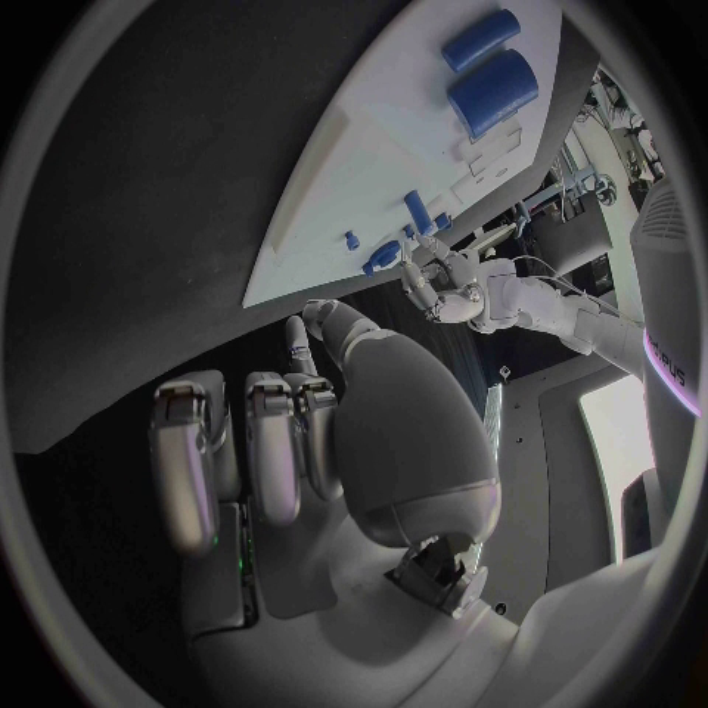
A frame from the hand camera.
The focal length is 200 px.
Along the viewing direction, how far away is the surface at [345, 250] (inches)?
9.6 inches
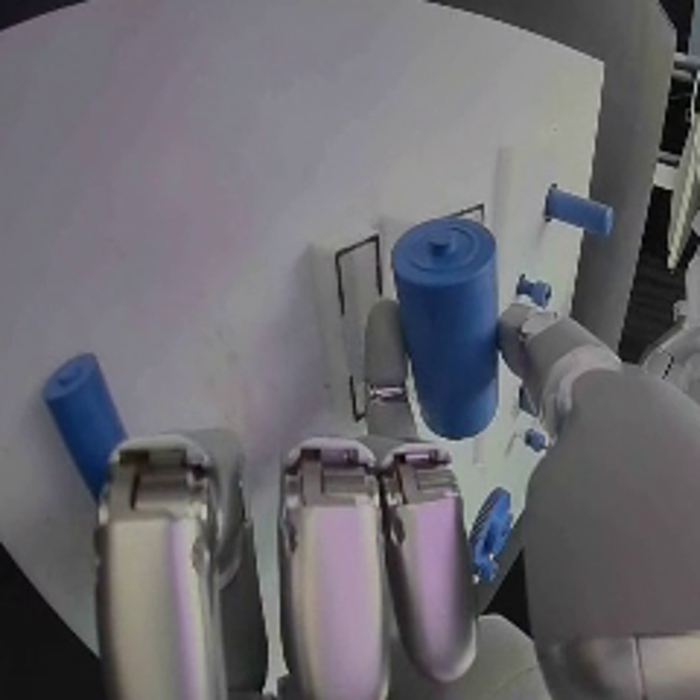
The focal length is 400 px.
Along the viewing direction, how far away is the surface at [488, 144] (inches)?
6.9 inches
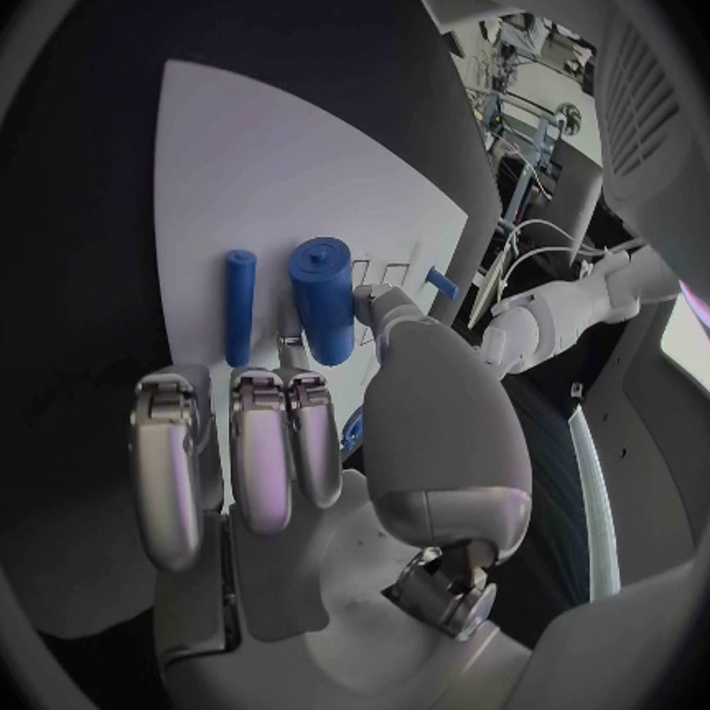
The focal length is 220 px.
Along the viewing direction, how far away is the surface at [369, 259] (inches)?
7.0 inches
